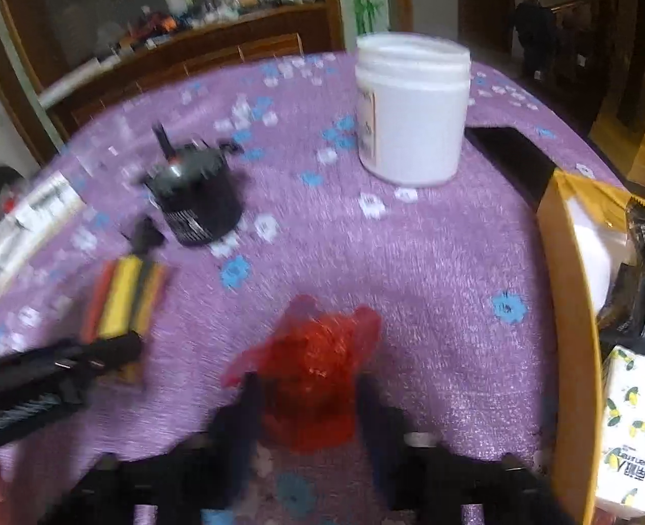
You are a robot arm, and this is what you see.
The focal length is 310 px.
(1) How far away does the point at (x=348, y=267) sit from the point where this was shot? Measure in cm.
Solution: It's roughly 18.7 centimeters from the lens.
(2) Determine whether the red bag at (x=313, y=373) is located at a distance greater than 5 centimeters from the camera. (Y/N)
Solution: Y
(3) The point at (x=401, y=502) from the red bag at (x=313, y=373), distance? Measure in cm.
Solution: Straight line: 6.3 centimeters.
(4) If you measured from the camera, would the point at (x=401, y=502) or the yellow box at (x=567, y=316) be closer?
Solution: That's the point at (x=401, y=502).
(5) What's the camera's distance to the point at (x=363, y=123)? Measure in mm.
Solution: Roughly 220 millimeters.
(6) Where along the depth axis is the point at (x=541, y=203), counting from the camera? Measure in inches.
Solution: Looks like 7.1 inches.
